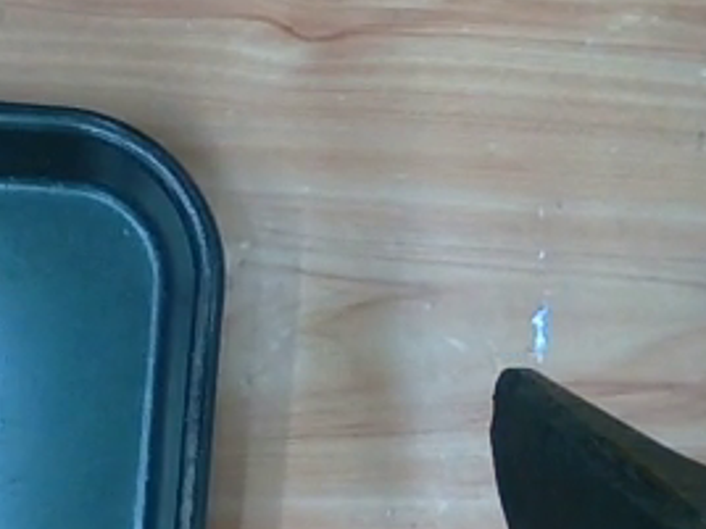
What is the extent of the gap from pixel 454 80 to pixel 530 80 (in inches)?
0.74

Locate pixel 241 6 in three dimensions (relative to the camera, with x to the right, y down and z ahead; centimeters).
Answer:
(-2.8, -6.3, 25.0)

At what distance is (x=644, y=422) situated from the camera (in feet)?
0.848

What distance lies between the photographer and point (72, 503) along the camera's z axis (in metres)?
0.242

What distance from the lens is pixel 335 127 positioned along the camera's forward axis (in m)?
0.252

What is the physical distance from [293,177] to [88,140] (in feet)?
0.172

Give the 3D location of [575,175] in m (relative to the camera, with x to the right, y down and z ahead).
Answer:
(0.054, -0.022, 0.258)

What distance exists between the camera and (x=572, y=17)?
259 millimetres

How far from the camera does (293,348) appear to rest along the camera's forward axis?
0.819 feet

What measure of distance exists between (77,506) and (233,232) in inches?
3.00

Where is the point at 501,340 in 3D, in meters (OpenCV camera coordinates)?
(0.035, 0.019, 0.255)

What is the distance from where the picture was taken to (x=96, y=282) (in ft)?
0.801

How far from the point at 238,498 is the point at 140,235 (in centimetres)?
6.8

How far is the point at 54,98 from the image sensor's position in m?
0.245

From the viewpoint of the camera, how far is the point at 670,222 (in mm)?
260

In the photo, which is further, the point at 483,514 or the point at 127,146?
the point at 483,514

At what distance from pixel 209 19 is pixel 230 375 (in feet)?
0.286

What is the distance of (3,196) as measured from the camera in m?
0.242

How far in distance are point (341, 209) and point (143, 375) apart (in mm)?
63

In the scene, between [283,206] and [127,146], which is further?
[283,206]
